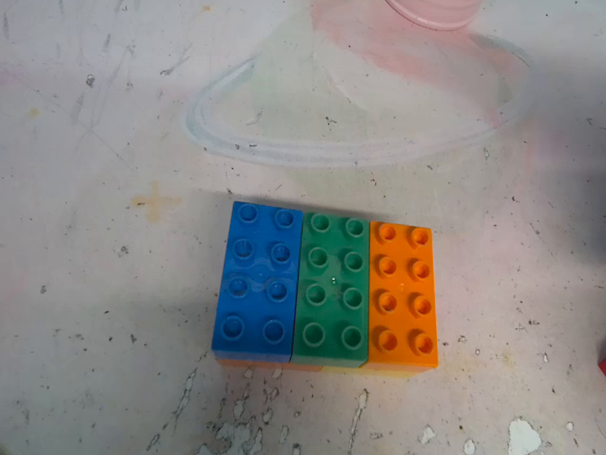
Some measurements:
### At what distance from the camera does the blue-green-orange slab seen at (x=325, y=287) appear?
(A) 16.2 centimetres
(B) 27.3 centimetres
A

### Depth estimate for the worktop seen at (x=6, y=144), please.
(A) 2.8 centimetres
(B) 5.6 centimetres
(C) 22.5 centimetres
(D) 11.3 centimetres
C

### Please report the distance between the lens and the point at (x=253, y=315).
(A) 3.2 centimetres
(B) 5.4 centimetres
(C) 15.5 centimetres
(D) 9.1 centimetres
C

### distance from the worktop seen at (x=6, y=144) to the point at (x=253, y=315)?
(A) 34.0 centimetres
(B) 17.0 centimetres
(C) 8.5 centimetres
B

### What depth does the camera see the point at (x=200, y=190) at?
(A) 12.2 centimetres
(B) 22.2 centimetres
B

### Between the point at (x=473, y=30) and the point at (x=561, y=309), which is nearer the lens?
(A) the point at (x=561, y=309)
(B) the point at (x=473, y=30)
A

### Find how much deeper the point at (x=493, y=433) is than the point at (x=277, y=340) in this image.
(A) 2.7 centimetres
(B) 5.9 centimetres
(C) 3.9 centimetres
A

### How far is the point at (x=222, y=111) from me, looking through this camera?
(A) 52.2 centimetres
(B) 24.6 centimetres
B

